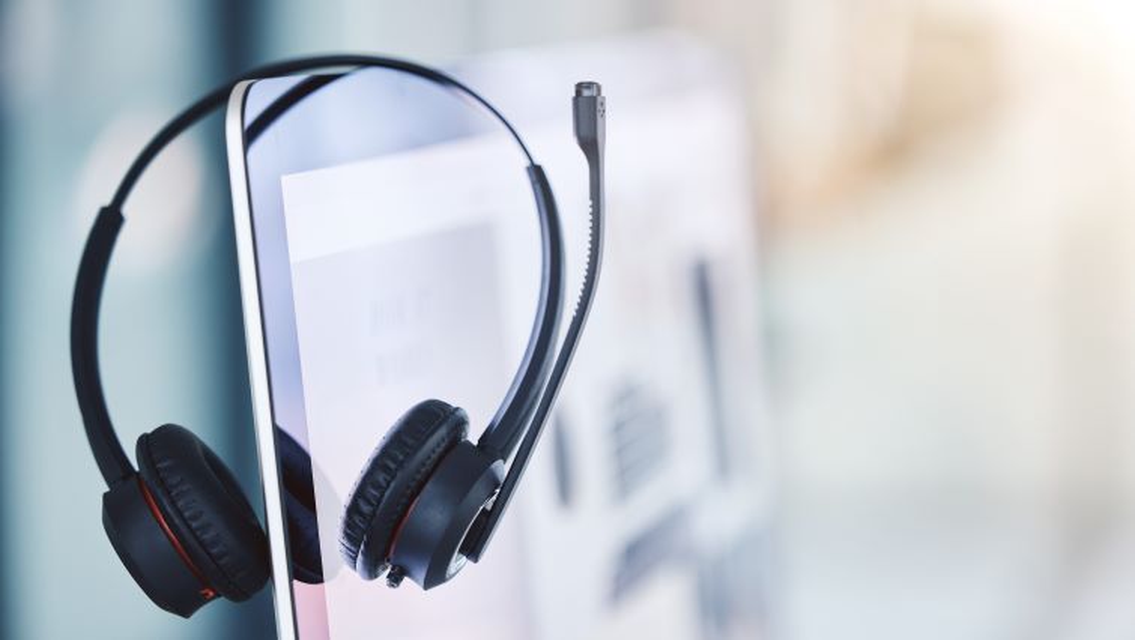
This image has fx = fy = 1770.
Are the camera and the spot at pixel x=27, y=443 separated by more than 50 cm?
Yes
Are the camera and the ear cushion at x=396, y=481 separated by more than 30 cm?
Yes
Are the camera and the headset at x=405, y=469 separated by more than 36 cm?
Yes
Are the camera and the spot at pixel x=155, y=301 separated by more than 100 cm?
No
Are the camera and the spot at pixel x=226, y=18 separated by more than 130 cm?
No
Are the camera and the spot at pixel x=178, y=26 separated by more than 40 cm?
Yes
